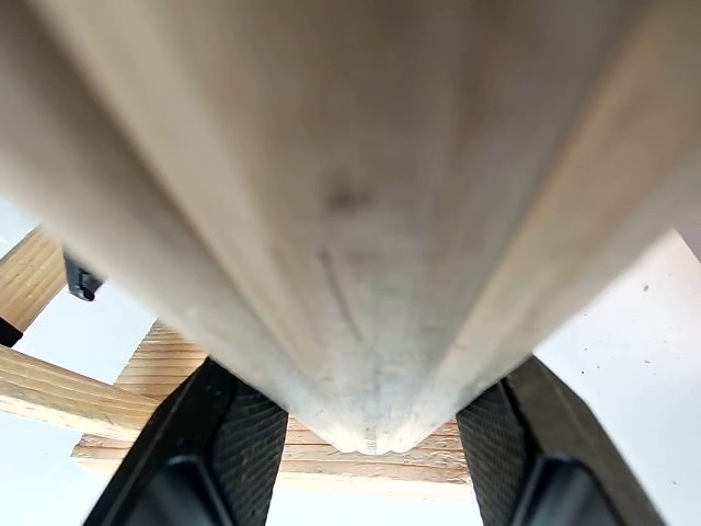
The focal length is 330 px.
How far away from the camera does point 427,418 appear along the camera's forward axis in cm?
7.7

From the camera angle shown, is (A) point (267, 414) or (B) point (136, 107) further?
(A) point (267, 414)

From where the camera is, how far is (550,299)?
0.053 m

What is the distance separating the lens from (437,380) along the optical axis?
0.064 m

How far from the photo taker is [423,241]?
0.140 ft

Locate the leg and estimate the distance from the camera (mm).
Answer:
(351, 197), 39 mm

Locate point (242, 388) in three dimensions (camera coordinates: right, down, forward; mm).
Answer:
(-22, 20, 64)

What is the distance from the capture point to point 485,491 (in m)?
0.069

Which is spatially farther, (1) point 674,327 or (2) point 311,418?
(1) point 674,327

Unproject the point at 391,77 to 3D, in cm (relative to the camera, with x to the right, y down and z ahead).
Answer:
(0.3, -2.0, 3.2)

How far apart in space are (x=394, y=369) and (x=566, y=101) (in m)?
0.046

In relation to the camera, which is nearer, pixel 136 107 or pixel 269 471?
pixel 136 107

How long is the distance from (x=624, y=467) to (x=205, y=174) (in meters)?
0.073

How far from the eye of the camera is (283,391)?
0.068 m

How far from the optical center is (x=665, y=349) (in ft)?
0.744

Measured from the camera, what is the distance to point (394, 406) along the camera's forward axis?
7.0cm
